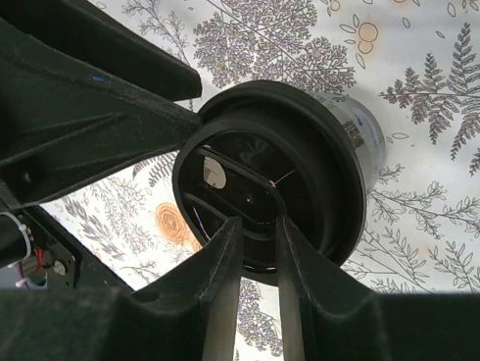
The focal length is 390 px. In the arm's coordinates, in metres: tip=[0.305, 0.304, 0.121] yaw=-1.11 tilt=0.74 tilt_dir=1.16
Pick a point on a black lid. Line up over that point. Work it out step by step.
Black lid: pixel (261, 162)
Spot straight below the gripper: (271, 216)
Gap right in the image ≈ -0.004 m
Gap up in the image ≈ 0.024 m
Image right, in the arm's axes = (cos(yaw), sin(yaw)) = (cos(-1.11), sin(-1.11)) = (0.445, -0.896)
Image up, in the arm's axes = (-sin(yaw), cos(yaw)) = (0.896, 0.445)
Move = gap right × image right + gap up × image up = -0.004 × (0.445, -0.896) + 0.024 × (0.896, 0.445) = (0.020, 0.014) m
New position = tip + move = (0.305, 0.304) + (0.020, 0.014) = (0.325, 0.318) m
Distance to move = √(0.020² + 0.014²) = 0.024 m
Lined up to begin with (within 0.02 m)? 0.024 ≥ 0.02, so no
